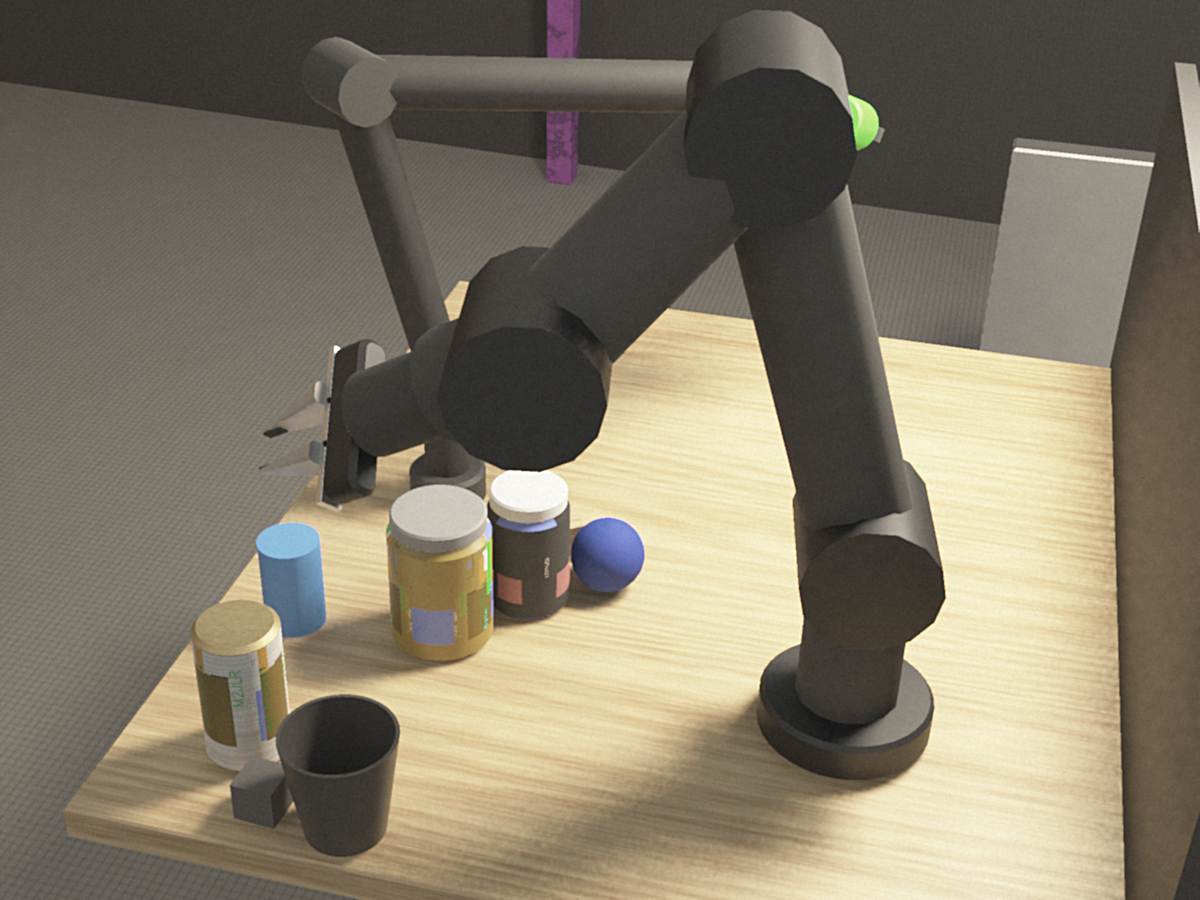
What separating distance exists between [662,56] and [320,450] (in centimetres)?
318.5

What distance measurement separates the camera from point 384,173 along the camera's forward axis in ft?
4.414

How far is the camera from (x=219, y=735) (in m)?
1.232

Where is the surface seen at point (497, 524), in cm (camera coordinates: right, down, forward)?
(-8.7, 6.3, 137.2)

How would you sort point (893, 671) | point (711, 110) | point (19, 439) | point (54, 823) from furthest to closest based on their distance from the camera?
point (19, 439) > point (54, 823) > point (893, 671) > point (711, 110)

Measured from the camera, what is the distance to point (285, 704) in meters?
1.248

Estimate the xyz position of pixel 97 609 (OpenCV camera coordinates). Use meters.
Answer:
(-0.834, 0.265, 2.696)

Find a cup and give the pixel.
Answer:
(339, 749)

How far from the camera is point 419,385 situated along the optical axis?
106.4 centimetres

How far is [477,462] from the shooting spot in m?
1.570

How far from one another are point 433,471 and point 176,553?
1422mm

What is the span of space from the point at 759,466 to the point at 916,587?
0.483 meters

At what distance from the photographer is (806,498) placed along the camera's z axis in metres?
1.173

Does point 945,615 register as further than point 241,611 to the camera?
Yes

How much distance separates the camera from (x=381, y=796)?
3.806 feet

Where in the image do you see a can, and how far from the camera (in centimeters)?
(240, 681), 120.1 centimeters

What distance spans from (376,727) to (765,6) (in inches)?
123.94

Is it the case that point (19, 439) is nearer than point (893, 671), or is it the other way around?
point (893, 671)

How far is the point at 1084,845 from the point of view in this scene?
1206 millimetres
